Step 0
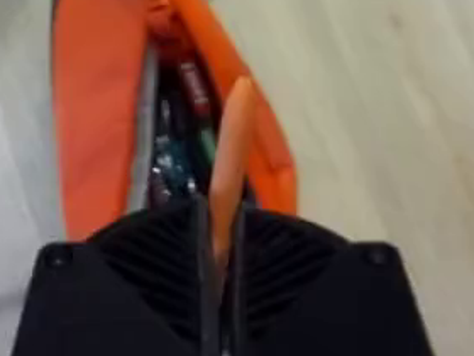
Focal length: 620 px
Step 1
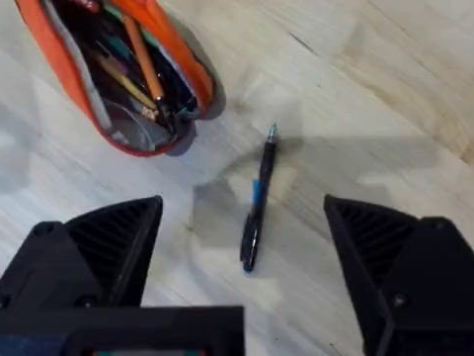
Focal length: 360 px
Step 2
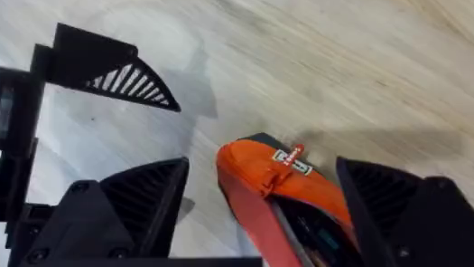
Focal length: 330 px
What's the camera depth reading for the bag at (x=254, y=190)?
27.1 centimetres
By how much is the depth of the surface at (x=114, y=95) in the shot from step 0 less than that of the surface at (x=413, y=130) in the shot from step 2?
6.1 centimetres
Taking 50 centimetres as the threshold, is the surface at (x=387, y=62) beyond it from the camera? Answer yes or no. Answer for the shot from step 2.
no
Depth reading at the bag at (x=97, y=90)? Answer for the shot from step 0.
27.2 centimetres
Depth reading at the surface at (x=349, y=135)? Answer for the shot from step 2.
33.8 centimetres
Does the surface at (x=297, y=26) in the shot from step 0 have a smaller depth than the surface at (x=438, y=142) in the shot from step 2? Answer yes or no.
no
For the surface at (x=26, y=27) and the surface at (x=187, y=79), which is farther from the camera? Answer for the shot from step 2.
the surface at (x=26, y=27)
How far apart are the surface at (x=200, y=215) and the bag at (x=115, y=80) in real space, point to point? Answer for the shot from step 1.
15.2 centimetres
